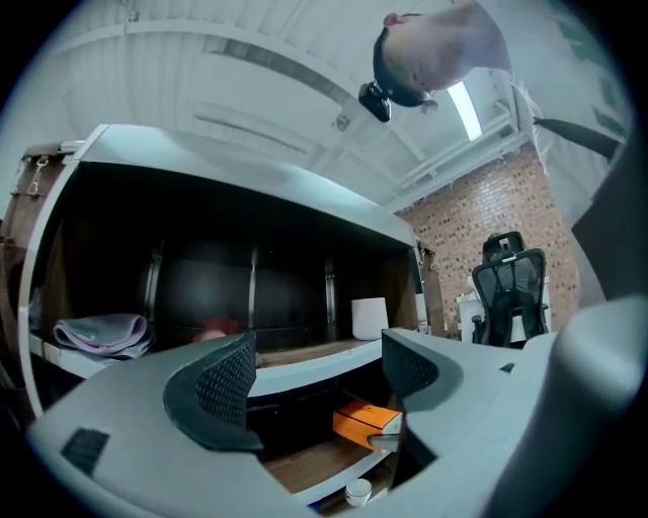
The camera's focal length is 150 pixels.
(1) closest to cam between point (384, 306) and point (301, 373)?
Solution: point (301, 373)
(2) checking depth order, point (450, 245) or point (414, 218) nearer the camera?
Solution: point (450, 245)
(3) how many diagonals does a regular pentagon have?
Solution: a regular pentagon has five diagonals.
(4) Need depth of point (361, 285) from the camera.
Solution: 575 mm
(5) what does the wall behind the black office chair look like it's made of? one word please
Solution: brick
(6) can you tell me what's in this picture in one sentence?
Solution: a fisheye view from a gripper in front of a shelf unit holding a folded cloth, a white container and an orange box, with a person, an office chair and a brick wall in the background.
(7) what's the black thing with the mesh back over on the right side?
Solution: an office chair
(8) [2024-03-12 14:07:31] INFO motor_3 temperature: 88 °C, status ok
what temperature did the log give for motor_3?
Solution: 88 °c
